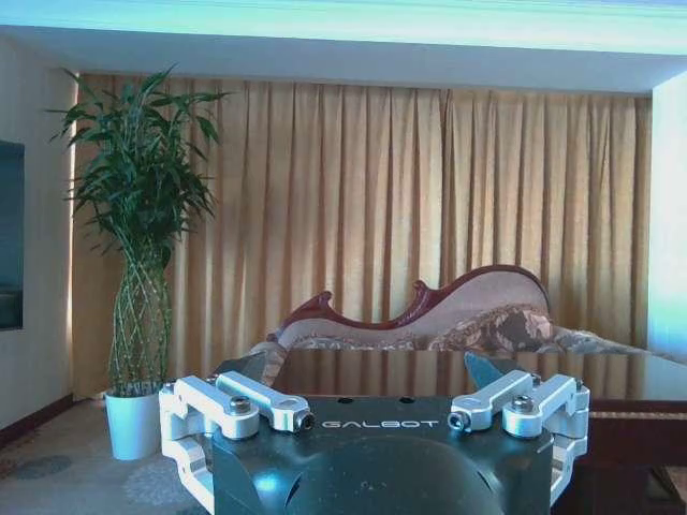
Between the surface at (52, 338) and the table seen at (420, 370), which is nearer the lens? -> The table seen at (420, 370).
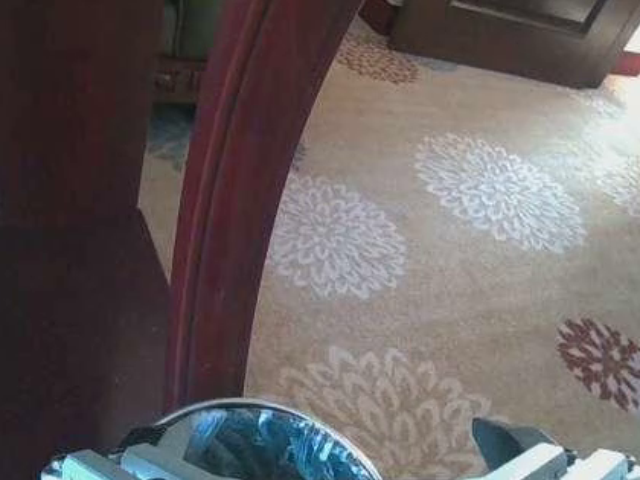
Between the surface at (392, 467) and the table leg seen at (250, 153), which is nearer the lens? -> The table leg seen at (250, 153).
